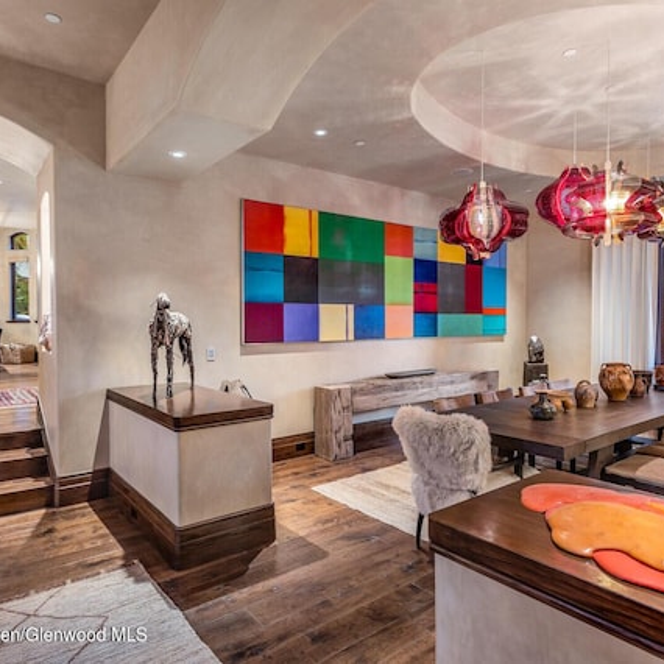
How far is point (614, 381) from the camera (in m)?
3.850
